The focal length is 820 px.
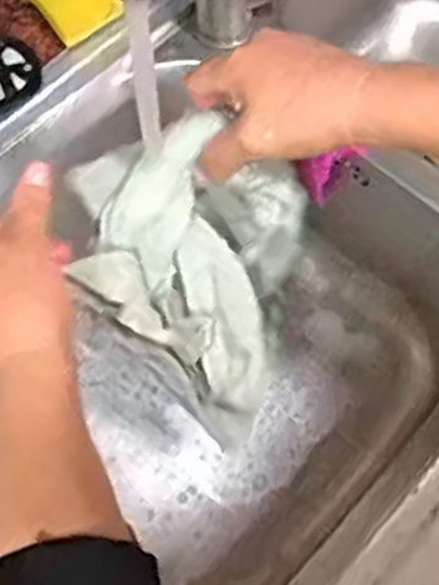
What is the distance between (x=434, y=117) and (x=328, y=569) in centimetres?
26.8

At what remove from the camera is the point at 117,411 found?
2.379 ft

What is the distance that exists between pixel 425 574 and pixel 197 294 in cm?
19.3

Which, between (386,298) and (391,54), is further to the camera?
(391,54)

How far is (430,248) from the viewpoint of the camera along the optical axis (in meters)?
0.680

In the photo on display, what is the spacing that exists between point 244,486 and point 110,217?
1.057 ft

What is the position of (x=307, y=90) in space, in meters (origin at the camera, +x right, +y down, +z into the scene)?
(0.043, -0.099, 0.395)

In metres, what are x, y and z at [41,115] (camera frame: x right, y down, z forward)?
(-0.140, -0.139, 0.628)

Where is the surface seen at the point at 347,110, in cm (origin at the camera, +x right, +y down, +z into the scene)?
(6.2, -8.8, 39.0)

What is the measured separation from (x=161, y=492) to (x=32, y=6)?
0.413 meters

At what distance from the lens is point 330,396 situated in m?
0.726

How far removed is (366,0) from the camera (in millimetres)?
878

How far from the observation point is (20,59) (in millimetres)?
638

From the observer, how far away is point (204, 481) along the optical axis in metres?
0.704

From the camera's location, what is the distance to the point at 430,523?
49.4 cm

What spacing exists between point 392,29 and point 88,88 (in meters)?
0.380

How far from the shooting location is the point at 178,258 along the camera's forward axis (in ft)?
1.599

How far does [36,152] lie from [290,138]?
283 millimetres

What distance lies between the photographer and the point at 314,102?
394mm
